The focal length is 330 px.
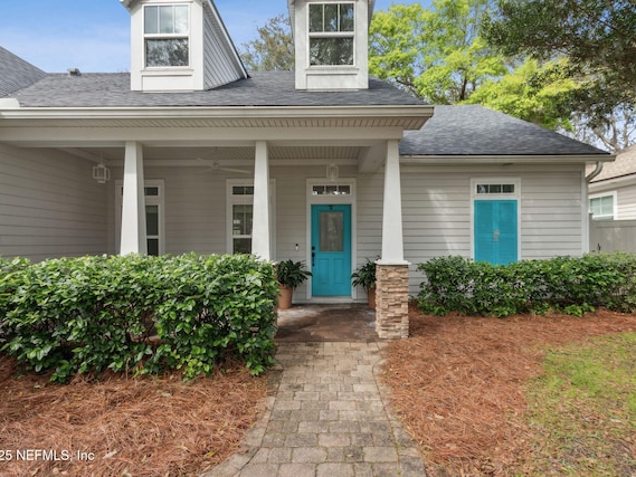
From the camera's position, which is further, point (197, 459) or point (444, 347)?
point (444, 347)

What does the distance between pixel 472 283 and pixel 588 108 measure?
4.93 meters

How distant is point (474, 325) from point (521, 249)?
272 cm

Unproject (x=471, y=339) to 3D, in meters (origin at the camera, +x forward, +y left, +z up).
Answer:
(4.34, -2.05, -1.34)

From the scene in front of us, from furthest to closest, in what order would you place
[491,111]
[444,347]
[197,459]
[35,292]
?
[491,111], [444,347], [35,292], [197,459]

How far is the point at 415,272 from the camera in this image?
22.4 ft

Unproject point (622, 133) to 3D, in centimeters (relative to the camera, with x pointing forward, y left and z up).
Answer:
(1793, -1703, 588)

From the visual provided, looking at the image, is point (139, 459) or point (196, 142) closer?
point (139, 459)

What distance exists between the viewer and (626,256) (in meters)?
5.50

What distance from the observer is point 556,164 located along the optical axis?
6.47 metres

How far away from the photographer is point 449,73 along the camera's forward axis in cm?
1303

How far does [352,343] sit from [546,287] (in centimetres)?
363

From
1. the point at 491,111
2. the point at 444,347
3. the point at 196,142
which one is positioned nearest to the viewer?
the point at 444,347

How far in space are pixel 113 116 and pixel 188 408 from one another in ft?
12.7

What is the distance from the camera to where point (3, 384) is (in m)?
3.14

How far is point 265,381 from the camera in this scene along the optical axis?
3296mm

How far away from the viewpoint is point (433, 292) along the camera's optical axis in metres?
5.74

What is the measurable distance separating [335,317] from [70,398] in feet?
12.0

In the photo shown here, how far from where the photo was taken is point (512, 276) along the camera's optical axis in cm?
538

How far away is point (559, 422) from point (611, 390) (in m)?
0.98

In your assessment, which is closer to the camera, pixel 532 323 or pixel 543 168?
pixel 532 323

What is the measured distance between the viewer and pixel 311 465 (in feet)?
6.95

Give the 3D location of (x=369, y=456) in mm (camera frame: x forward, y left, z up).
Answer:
(2187, -344, -1450)
